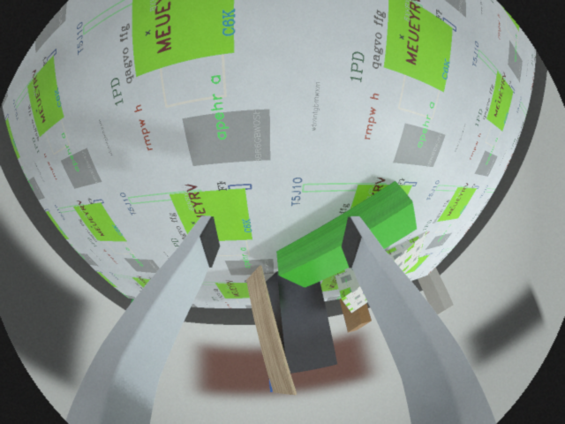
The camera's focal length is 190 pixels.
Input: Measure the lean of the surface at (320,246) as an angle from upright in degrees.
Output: 0
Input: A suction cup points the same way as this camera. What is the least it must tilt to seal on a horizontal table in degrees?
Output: 43
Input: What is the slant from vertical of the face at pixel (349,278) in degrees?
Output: 0
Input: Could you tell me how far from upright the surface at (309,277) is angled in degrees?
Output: 90
